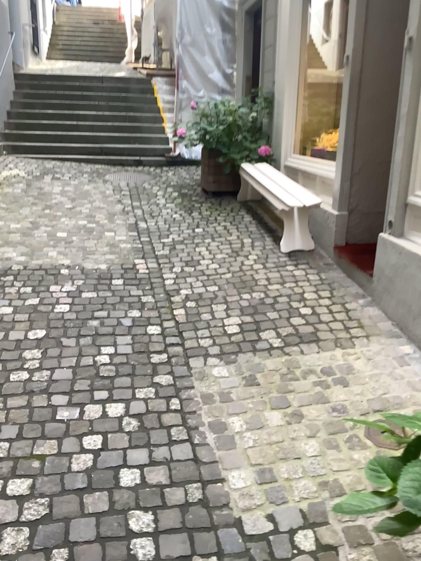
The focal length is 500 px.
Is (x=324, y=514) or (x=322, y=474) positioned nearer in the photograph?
(x=324, y=514)

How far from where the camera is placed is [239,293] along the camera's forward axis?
3550mm

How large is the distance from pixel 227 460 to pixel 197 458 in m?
0.13

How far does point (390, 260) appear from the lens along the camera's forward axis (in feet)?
10.1

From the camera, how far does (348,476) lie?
2.01 m

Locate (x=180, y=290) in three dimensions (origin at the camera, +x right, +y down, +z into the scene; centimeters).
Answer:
(-21, 7, 361)

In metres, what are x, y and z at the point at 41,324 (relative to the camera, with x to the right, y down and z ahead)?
(-1.03, 0.26, 3.05)

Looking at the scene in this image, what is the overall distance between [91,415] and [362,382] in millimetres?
1345

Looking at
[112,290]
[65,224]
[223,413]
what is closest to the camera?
[223,413]

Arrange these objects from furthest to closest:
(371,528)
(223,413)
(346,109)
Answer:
(346,109), (223,413), (371,528)

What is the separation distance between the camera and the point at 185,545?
1.72 m

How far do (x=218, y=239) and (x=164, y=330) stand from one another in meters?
1.72

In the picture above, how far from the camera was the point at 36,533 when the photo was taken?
5.63 ft

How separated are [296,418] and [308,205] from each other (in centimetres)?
244

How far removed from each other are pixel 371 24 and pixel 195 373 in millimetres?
2855

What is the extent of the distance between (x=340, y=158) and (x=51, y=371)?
274 centimetres

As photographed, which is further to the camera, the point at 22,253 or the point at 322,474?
the point at 22,253

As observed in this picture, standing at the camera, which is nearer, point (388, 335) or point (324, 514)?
point (324, 514)

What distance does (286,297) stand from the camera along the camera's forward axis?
11.3 ft

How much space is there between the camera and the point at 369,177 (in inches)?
154

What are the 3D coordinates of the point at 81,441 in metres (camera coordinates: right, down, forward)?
(-0.55, 0.68, 2.14)

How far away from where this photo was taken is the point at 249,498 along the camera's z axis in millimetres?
1931

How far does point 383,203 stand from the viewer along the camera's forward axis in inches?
154
